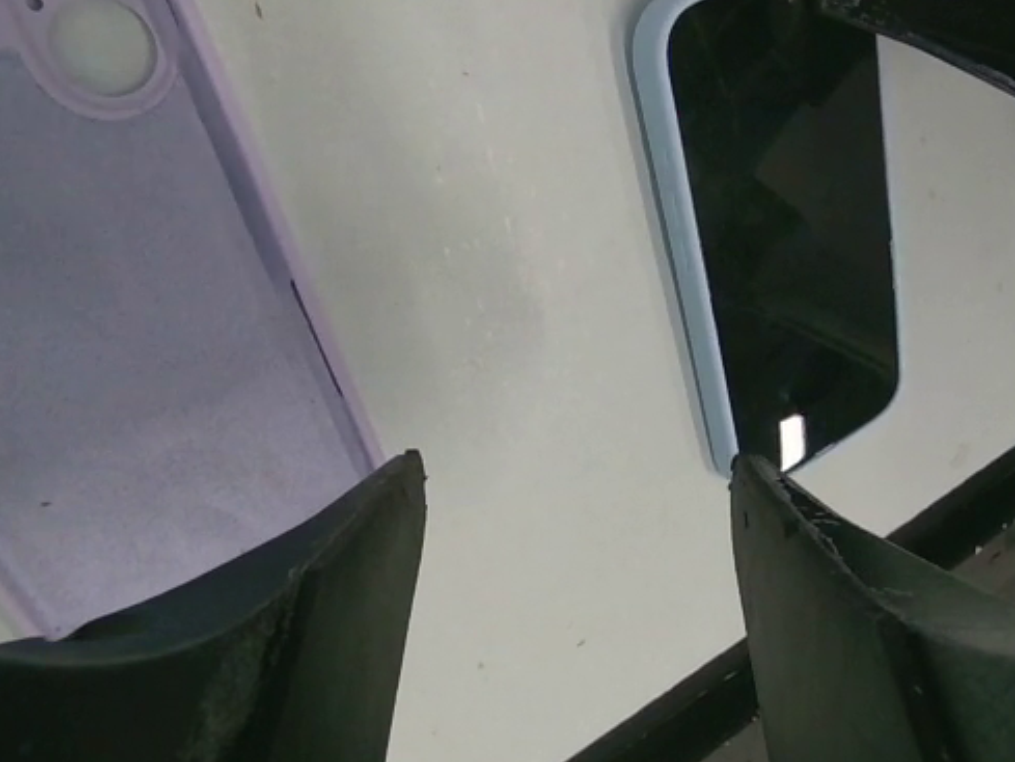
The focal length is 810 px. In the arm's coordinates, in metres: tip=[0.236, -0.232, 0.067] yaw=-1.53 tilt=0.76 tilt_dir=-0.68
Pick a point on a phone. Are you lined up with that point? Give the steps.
Phone: pixel (758, 92)
Spot straight below the gripper: (446, 384)
Offset right in the image: about 0.085 m
Offset up in the image: about 0.067 m
Image right, in the arm's axes = (cos(yaw), sin(yaw)) = (cos(-1.53), sin(-1.53)) = (0.041, -0.999)
Image up, in the arm's axes = (-sin(yaw), cos(yaw)) = (0.999, 0.041)
Move = offset right * image right + offset up * image up = 0.085 * (0.041, -0.999) + 0.067 * (0.999, 0.041) = (0.070, -0.082) m
Target = tip + move = (0.236, -0.232) + (0.070, -0.082) = (0.306, -0.314) m
Distance to move = sqrt(0.070^2 + (-0.082)^2) = 0.108 m
Lined up (within 0.02 m)? 0.108 >= 0.02, so no
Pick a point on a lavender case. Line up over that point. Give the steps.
Lavender case: pixel (131, 403)
Spot straight below the gripper: (446, 384)
Offset right in the image: about -0.068 m
Offset up in the image: about 0.010 m (measured in the arm's xy plane; from this camera angle, the point appears below the landing spot)
Image right, in the arm's axes = (cos(yaw), sin(yaw)) = (cos(-1.53), sin(-1.53)) = (0.041, -0.999)
Image up, in the arm's axes = (-sin(yaw), cos(yaw)) = (0.999, 0.041)
Move = offset right * image right + offset up * image up = -0.068 * (0.041, -0.999) + 0.010 * (0.999, 0.041) = (0.007, 0.068) m
Target = tip + move = (0.236, -0.232) + (0.007, 0.068) = (0.243, -0.164) m
Distance to move = sqrt(0.007^2 + 0.068^2) = 0.068 m
Lined up already (within 0.02 m)? 0.068 >= 0.02, so no
